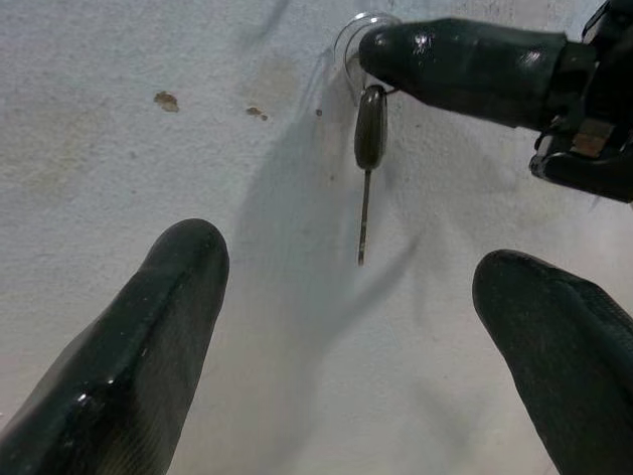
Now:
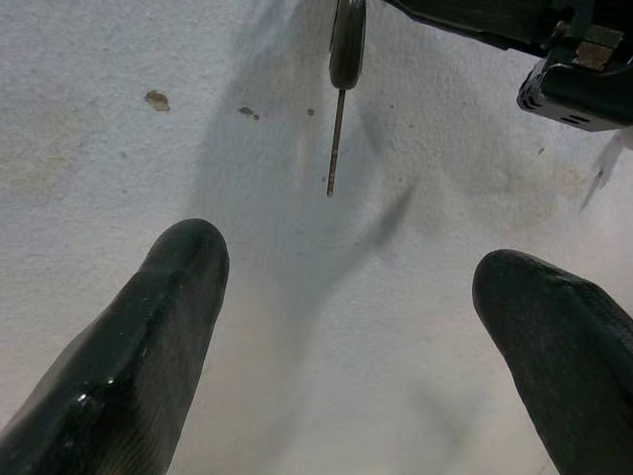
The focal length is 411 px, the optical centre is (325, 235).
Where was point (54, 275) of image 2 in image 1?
[64, 275]
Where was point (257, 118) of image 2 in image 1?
[265, 118]
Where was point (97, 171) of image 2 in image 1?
[106, 172]
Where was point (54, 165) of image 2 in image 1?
[65, 166]
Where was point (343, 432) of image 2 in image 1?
[349, 432]
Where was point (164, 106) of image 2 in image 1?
[173, 106]
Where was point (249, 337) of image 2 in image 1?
[255, 337]
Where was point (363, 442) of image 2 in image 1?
[369, 442]
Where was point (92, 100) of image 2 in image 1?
[102, 101]
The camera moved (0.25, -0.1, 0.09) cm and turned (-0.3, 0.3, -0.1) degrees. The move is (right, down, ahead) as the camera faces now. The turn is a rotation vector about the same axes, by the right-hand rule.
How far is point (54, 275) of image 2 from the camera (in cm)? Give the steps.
Same point in image 1: (64, 275)
Lens distortion: small
Without the rotation = (64, 275) rotated by (0.3, -0.3, 0.1) degrees = (61, 273)
Disparity in x = 61 - 54 = 7 px, too small to triangulate
Estimated depth ≈ 18.5 cm
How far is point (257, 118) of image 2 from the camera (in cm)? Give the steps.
Same point in image 1: (265, 118)
Lens distortion: small
Without the rotation = (265, 118) rotated by (0.3, -0.3, 0.1) degrees = (263, 115)
Disparity in x = 263 - 257 = 6 px, too small to triangulate
Estimated depth ≈ 17.8 cm
